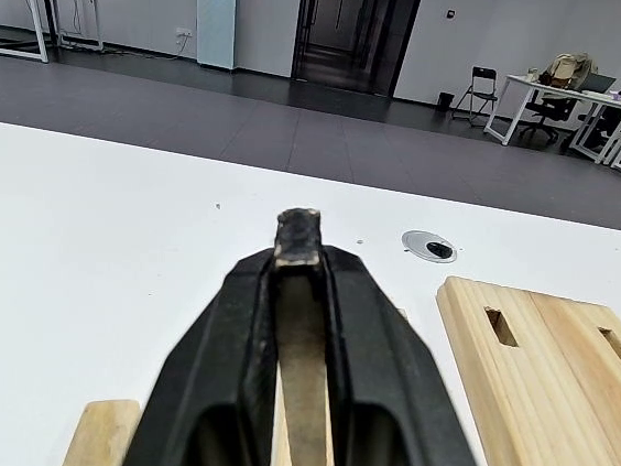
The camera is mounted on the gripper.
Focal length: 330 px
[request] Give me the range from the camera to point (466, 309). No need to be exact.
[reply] That's 24 centimetres.
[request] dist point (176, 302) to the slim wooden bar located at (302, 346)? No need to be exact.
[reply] I get 18 centimetres.
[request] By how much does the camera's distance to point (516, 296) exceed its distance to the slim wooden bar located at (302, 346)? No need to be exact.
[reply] It's 18 centimetres farther away.
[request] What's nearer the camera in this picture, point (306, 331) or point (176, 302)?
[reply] Should be point (306, 331).
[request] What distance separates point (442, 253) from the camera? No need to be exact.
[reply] 36 centimetres from the camera.
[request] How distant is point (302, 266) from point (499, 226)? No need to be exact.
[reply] ~46 centimetres
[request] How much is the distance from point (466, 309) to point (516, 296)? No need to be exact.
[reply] Close to 5 centimetres.
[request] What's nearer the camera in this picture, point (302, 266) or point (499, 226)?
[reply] Point (302, 266) is nearer the lens.
